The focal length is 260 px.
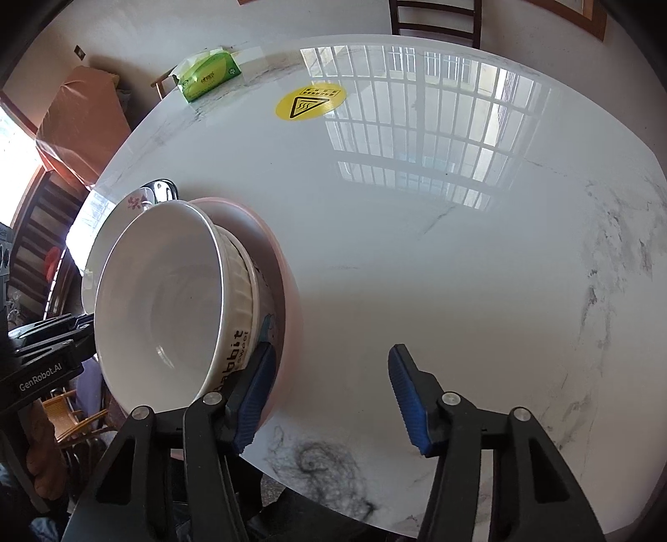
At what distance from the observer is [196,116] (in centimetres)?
34.8

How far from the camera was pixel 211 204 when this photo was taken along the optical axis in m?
0.134

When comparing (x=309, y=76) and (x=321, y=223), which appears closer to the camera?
(x=321, y=223)

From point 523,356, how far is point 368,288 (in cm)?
12.7

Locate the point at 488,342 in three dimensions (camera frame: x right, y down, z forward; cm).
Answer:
(10.7, 4.1, 15.0)

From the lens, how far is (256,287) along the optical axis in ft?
0.374

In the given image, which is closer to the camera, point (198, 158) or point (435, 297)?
point (435, 297)

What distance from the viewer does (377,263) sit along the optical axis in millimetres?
185

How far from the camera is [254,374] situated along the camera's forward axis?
0.088 m

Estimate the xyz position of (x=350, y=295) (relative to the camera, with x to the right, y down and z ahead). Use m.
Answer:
(0.013, 0.008, 0.182)

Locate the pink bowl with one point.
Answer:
[288,300]

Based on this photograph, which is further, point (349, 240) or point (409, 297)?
point (349, 240)

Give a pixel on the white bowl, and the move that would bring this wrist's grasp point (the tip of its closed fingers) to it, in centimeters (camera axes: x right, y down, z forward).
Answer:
(166, 300), offset (-10.9, -2.5, 1.3)

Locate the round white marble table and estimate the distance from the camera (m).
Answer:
(458,249), 0.175 m

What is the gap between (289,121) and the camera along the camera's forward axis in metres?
0.266

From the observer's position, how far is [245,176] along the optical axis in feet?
0.814

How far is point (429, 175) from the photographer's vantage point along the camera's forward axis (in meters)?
0.200

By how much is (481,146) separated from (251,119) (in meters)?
0.291

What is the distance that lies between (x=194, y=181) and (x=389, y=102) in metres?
0.258

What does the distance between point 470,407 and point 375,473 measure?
112mm
